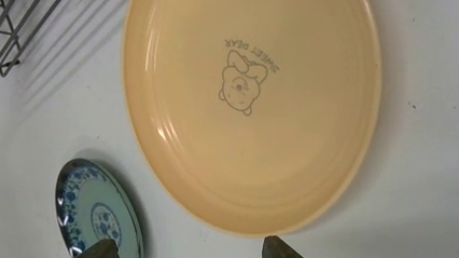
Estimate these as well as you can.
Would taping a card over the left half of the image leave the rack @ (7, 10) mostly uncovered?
No
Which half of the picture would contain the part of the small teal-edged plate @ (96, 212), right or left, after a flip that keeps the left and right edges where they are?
Left
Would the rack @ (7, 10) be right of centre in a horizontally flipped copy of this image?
Yes
